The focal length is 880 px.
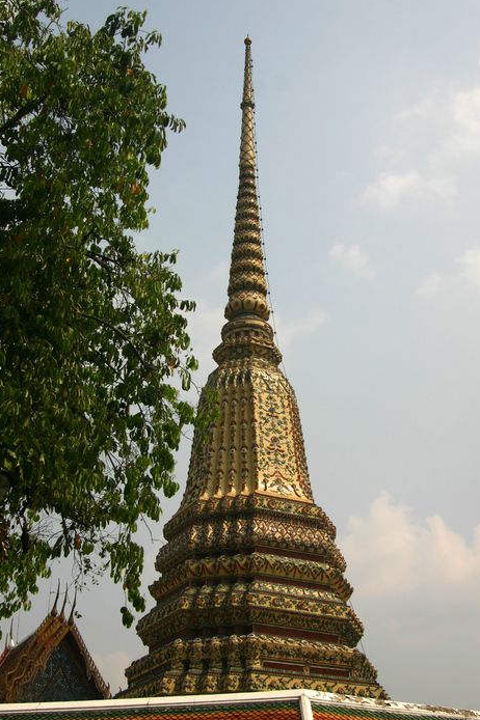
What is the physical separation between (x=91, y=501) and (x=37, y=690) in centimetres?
1036

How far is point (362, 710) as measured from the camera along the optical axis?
11710mm

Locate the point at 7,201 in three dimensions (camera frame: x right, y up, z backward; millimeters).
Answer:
(-2307, 1574, -8791)

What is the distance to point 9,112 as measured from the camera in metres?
9.63

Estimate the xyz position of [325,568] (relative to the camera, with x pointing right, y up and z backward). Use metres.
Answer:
(1.80, -4.38, -18.49)

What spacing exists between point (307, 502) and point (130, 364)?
1073 cm

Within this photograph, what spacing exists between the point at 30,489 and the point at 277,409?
12981 millimetres

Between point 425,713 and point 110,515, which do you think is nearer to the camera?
point 110,515

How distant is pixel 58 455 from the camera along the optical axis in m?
8.54

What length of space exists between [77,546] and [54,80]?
4.95 m

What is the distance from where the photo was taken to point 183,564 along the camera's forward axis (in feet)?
61.3

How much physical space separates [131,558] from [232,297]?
50.2 feet

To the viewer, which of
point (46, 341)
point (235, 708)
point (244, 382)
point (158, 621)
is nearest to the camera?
point (46, 341)

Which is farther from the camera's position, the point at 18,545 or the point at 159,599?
the point at 159,599

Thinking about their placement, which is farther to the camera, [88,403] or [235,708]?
[235,708]

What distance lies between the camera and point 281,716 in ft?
36.2

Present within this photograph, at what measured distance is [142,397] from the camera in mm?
9794

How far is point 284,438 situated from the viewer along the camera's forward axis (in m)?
20.8

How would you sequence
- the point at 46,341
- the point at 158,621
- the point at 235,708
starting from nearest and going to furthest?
the point at 46,341 < the point at 235,708 < the point at 158,621

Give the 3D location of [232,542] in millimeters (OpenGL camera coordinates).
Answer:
(-163, -3828, -18466)

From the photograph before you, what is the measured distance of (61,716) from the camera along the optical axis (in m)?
12.1

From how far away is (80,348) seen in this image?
9.20 meters

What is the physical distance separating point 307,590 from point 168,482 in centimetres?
939
